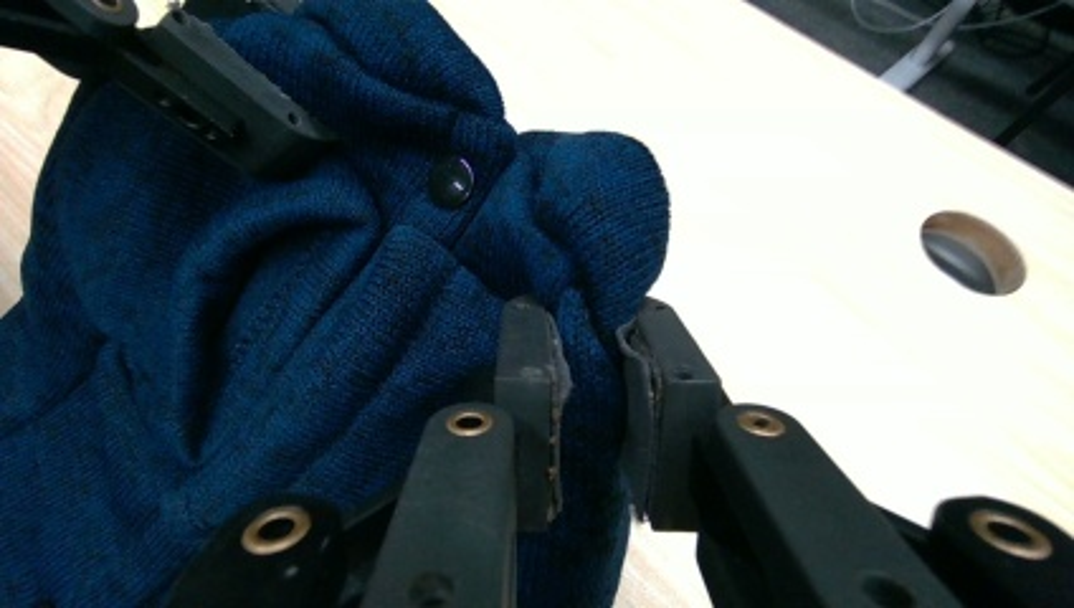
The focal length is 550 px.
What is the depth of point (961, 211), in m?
0.282
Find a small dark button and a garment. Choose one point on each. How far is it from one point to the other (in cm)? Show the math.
Small dark button: pixel (452, 173), depth ≈ 10.9 cm
Garment: pixel (246, 328), depth ≈ 12.0 cm
Difference in the image plane ≈ 5.6 cm
Depth difference = 12.0 - 10.9 = 1.1 cm
Total distance = √(difference in the image plane² + depth difference²) = √(5.6² + 1.1²) = 5.7 cm
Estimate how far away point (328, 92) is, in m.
0.115
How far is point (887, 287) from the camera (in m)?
0.253
